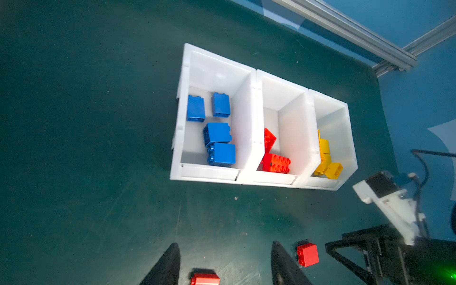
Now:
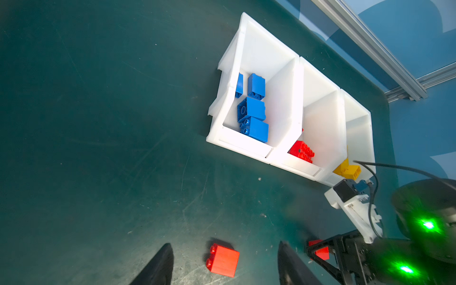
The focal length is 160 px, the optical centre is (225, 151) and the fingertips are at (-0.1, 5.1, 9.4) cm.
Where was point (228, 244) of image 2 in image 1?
[209, 271]
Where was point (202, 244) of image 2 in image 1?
[182, 277]
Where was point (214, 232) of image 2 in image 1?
[193, 262]
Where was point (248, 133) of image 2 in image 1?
[213, 160]
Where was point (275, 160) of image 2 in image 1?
[246, 180]
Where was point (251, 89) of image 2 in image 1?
[215, 110]
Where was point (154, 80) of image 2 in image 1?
[112, 129]
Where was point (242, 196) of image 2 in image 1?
[219, 220]
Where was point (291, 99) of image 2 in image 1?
[251, 118]
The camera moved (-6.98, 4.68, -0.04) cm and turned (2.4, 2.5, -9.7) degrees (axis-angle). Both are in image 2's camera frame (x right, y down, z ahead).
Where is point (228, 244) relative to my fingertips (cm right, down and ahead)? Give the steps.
Match in image 1: (209, 271)
Lens distortion: small
With the camera's turn undone = (209, 271) rotated by (-2.4, -2.5, 9.7) degrees = (180, 278)
Disparity in x = 180 - 228 = -48 px
Pixels from centre = 180 - 225 = -45 px
Depth = (focal length · move right - pixels from centre · move ahead) / disparity = (160 · (-6.98) - (-45) · (-0.04)) / (-48) = (-1116.8 - 1.8) / (-48) = -1118.6 / (-48) = 23.3 cm
Right of the camera ≈ 0.4 cm
Down from the camera ≈ 12.6 cm
Offset = (right, down, depth) - fingertips = (0.4, 12.6, 23.3) - (-0.1, 5.1, 9.4) = (0.5, 7.5, 13.9) cm
Is that point where the fingertips would close? no
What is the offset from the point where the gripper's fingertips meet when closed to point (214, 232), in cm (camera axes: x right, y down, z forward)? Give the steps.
Match in image 1: (193, 262)
Lens distortion: small
With the camera's turn undone = (193, 262) rotated by (-2.4, -2.5, 9.7) degrees = (165, 266)
Disparity in x = 165 - 214 = -49 px
Pixels from centre = 165 - 225 = -60 px
Depth = (focal length · move right - pixels from centre · move ahead) / disparity = (160 · (-6.98) - (-60) · (-0.04)) / (-49) = (-1116.8 - 2.4) / (-49) = -1119.2 / (-49) = 22.8 cm
Right of the camera ≈ -1.6 cm
Down from the camera ≈ 10.7 cm
Offset = (right, down, depth) - fingertips = (-1.6, 10.7, 22.8) - (-0.1, 5.1, 9.4) = (-1.5, 5.6, 13.4) cm
Is that point where the fingertips would close? no
